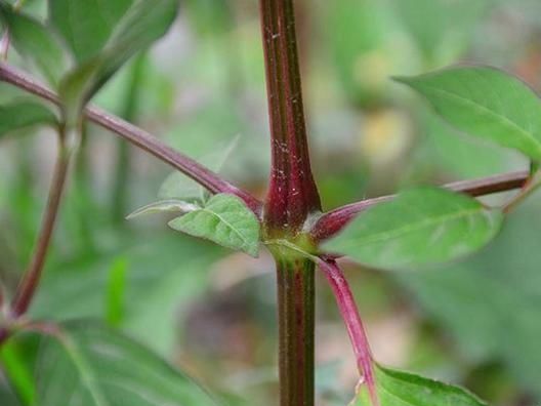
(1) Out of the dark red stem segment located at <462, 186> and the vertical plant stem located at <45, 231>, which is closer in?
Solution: the dark red stem segment
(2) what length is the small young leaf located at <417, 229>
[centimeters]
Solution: 2.6cm
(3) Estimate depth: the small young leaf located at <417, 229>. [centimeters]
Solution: 21.3cm
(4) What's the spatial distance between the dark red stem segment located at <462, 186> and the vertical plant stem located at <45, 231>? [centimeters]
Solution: 9.0cm
